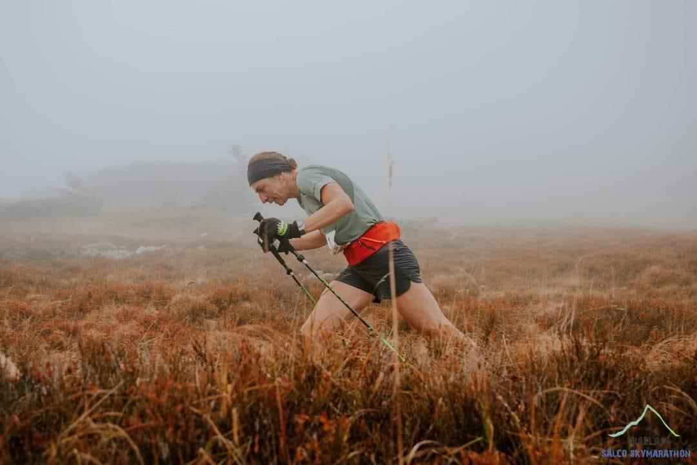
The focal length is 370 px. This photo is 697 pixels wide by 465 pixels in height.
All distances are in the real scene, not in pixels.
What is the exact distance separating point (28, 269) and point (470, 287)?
44.4 feet

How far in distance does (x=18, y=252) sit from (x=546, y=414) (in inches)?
837

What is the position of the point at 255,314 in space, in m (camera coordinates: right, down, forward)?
(-1.65, 1.45, 6.53)

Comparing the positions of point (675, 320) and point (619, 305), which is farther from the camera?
point (619, 305)

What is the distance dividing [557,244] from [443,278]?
38.1 feet

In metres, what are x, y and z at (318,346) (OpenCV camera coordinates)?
(-0.17, 0.65, 2.10)

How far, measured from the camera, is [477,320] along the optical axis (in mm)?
4996

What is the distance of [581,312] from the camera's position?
18.2 ft

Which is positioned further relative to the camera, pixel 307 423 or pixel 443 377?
pixel 443 377

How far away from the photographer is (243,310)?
668 cm

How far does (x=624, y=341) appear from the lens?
4301 millimetres

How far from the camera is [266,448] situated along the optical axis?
1479 millimetres

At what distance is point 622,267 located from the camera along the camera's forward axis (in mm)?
11688

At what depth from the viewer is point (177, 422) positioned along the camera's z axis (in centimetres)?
145

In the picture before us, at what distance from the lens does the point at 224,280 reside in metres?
10.7

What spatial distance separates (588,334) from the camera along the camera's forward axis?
2264 mm

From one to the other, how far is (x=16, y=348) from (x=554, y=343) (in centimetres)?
526

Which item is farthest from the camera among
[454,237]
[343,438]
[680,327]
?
[454,237]

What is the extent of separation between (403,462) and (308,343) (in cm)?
80

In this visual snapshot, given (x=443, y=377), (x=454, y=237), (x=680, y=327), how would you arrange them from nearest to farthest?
(x=443, y=377)
(x=680, y=327)
(x=454, y=237)

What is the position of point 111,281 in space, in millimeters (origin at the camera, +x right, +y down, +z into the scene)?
(-6442, 1323, 9977)

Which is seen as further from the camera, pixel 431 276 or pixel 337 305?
pixel 431 276

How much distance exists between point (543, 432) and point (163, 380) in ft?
5.75
